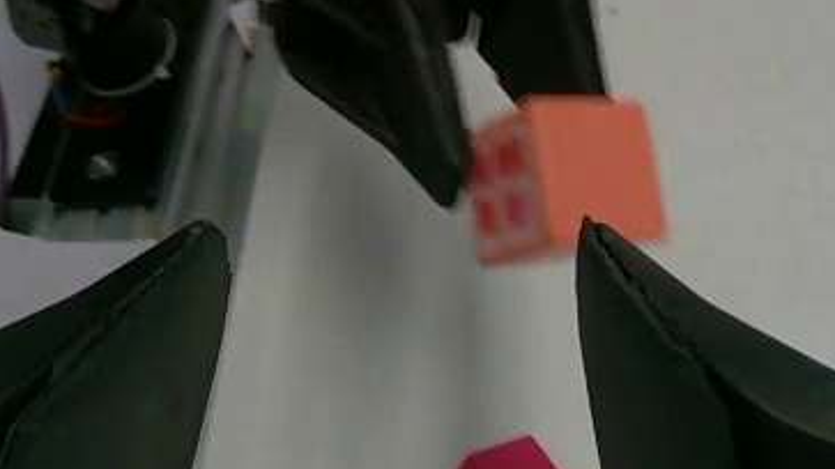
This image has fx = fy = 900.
> Does the gripper undershoot the orange-red cube near [569, 157] with its fingertips when it advances 6 centimeters in its pointing direction? (Y/N)
N
> Relative to the orange-red cube near [569, 157], is the gripper on the right? (Y/N)
N
